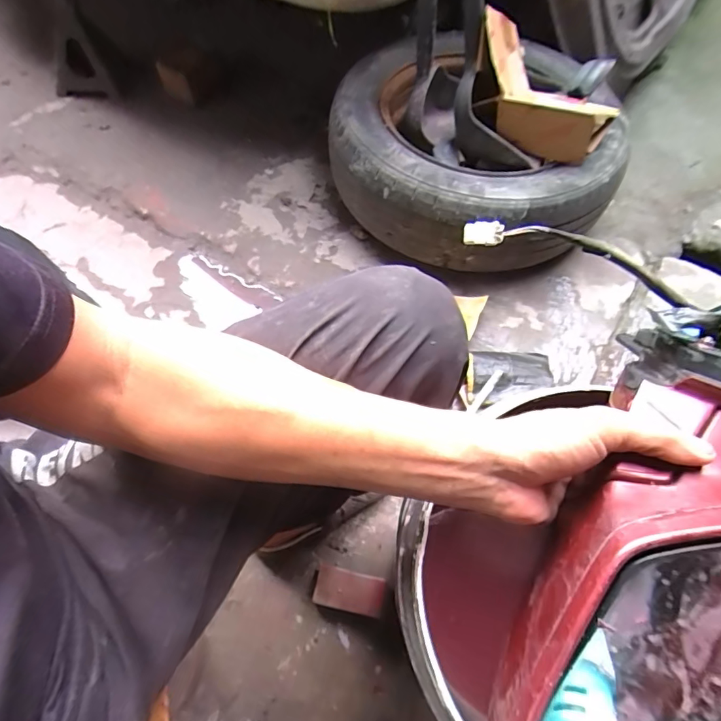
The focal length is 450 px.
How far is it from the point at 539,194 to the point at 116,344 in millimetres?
720

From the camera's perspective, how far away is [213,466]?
282 millimetres

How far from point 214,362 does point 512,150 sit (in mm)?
761

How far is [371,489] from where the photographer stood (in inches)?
11.51

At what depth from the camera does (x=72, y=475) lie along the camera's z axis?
0.34m

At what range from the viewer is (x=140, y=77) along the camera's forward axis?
115.9cm

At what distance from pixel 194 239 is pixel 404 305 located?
766mm

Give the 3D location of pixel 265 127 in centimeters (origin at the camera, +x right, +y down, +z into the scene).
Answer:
(-26.5, -65.0, 125.5)

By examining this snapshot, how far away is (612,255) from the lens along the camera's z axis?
1.081ft

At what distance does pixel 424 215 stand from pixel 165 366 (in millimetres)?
618

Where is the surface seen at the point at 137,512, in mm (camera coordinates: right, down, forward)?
(-165, 113, 333)

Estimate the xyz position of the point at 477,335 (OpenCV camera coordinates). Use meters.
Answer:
(0.218, -0.047, 0.841)

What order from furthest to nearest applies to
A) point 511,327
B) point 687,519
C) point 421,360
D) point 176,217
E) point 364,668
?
1. point 176,217
2. point 511,327
3. point 364,668
4. point 421,360
5. point 687,519

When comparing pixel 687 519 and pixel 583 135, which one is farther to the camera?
pixel 583 135

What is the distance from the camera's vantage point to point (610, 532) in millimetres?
248

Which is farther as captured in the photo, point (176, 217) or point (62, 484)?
point (176, 217)

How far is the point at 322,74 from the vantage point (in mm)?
984

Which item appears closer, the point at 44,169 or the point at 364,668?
the point at 364,668

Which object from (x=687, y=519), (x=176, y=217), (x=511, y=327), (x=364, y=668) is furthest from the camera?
(x=176, y=217)

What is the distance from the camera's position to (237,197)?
1.01m

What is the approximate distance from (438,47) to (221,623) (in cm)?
120.7

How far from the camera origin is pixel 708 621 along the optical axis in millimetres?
233

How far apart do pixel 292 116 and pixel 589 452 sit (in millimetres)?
1223
